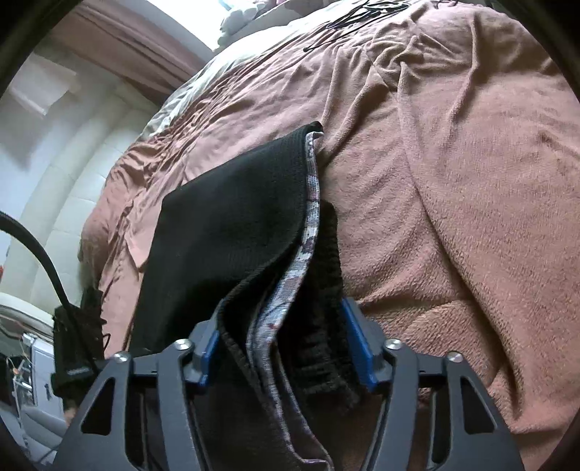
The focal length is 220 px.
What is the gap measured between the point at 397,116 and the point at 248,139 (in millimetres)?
209

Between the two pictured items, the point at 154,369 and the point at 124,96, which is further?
the point at 124,96

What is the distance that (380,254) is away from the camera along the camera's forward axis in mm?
137

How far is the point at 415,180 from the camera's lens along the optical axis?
140 mm

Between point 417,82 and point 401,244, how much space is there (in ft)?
0.606

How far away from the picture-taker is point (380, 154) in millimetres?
168

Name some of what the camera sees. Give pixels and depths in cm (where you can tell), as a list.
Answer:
- padded white headboard (65, 188)
- blanket (452, 180): 12.2 cm
- pants (225, 232)
- patterned grey-purple inner band (308, 225)

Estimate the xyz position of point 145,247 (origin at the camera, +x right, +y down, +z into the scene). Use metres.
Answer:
(-0.289, 0.011, 0.410)

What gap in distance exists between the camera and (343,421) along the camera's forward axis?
10.2 cm

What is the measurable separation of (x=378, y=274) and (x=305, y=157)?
0.283 ft

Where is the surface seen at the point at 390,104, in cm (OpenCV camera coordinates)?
(10.2, -13.5, 18.1)

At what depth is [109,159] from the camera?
1071 millimetres

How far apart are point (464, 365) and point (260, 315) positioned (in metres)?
0.087

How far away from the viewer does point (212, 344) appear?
3.12 inches

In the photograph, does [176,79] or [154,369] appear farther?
[176,79]

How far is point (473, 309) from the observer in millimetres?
88

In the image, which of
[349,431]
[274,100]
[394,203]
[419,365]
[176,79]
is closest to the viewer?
[419,365]

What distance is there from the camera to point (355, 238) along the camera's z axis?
0.507 feet
